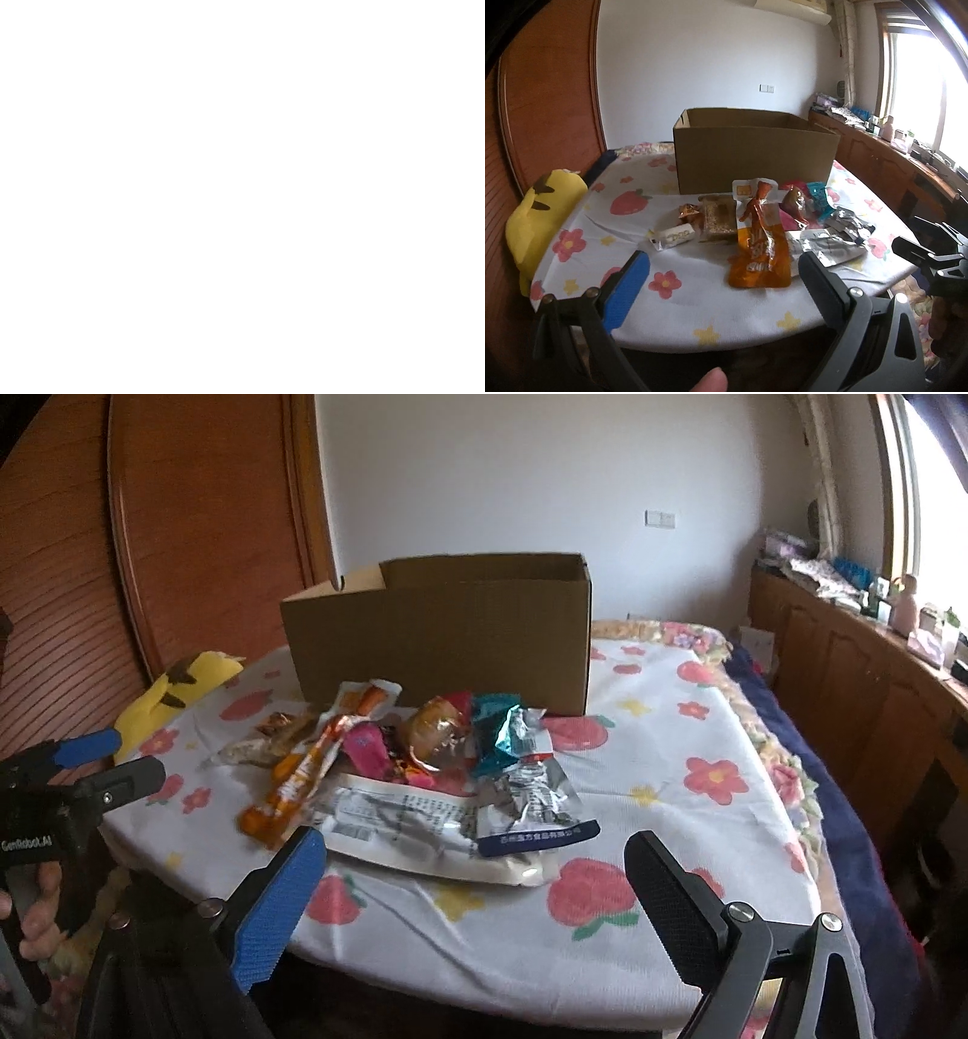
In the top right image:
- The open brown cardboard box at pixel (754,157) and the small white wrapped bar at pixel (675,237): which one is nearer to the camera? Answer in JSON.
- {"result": "small white wrapped bar"}
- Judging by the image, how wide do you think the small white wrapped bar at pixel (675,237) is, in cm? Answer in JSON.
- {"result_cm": 2.5}
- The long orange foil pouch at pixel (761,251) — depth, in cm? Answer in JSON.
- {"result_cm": 20.3}
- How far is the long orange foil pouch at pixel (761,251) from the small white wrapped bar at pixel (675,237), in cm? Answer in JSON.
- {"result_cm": 10.9}
